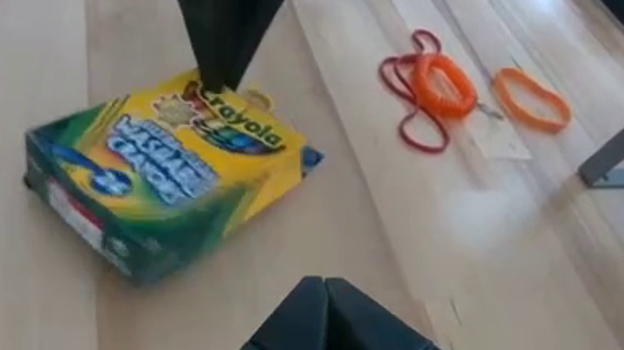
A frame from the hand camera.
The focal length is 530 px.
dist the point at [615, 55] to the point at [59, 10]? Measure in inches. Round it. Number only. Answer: 19
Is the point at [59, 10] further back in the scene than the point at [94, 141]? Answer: yes
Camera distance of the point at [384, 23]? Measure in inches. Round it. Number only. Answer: 16
